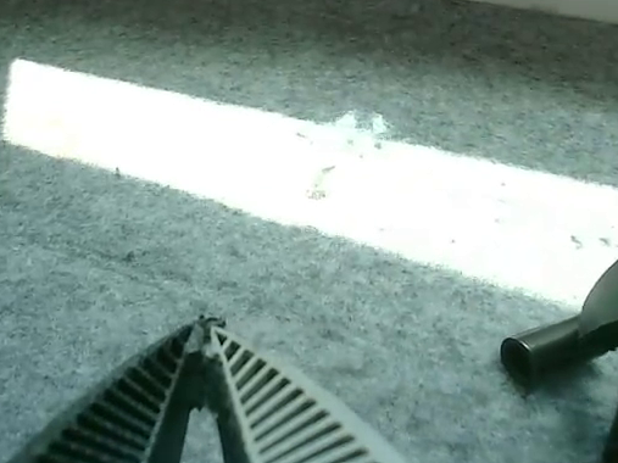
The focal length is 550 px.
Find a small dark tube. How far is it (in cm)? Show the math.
Position in the image: (534, 351)
Endpoints: (538, 328), (556, 367)
Size in pixels = √((556 - 538)² + (367 - 328)²) = 43 px
Physical size ≈ 1.5 cm
Distance = focal length · physical size / size in pixels = 550 · 1.5 / 43 = 19.2 cm
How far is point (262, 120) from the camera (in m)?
0.308
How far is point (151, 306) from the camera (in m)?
0.230
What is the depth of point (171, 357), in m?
0.114
